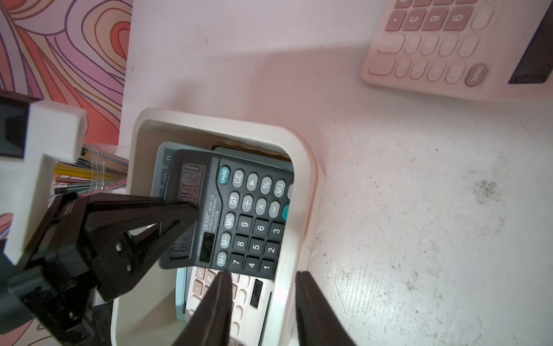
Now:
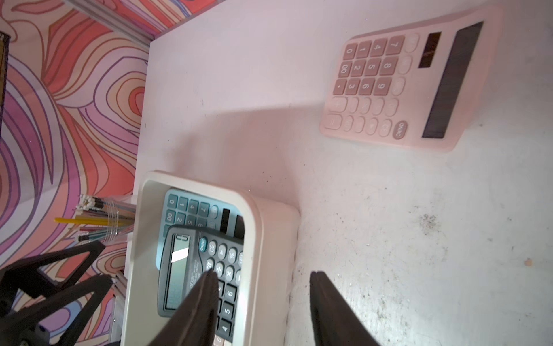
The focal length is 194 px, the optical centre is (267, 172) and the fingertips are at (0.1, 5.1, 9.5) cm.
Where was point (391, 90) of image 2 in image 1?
[471, 23]
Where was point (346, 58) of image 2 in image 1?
out of view
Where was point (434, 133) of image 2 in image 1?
[527, 77]
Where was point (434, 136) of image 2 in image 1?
[527, 81]
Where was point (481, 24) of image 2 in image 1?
out of view
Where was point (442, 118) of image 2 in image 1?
[542, 59]
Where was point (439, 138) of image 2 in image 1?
[536, 83]
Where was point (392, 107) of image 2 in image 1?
[470, 45]
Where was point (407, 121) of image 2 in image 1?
[488, 63]
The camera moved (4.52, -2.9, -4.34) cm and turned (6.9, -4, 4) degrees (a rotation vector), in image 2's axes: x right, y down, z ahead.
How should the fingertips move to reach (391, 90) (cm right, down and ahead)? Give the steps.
Same point in image 1: (471, 23)
Lens distortion: small
With the camera's turn undone = (471, 23) rotated by (-6.9, 4, -4) degrees = (471, 34)
Disparity in x = 471 - 391 = 80 px
Pixels from centre = 471 - 267 = 204 px
Depth = (focal length * move right - pixels from centre * move ahead) / disparity = (194 * 4.52 - 204 * (-4.34)) / 80 = (876.88 - (-885.36)) / 80 = 1762.24 / 80 = 22.0 cm
Right of the camera ~ 14.2 cm
Down from the camera ~ -8.8 cm
Offset = (right, down, depth) - fingertips = (14.2, -8.8, 22.0) - (0.1, 5.1, 9.5) = (14.1, -13.9, 12.5) cm
Is that point where the fingertips would close? no
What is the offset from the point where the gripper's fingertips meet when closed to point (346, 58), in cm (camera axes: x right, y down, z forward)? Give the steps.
Same point in image 1: out of view, so can't triangulate
Estimated depth ~ 25.4 cm
Right of the camera ~ 10.4 cm
Down from the camera ~ -14.1 cm
Offset = (right, down, depth) - fingertips = (10.4, -14.1, 25.4) - (0.1, 5.1, 9.5) = (10.3, -19.2, 15.9) cm
Is that point where the fingertips would close? no
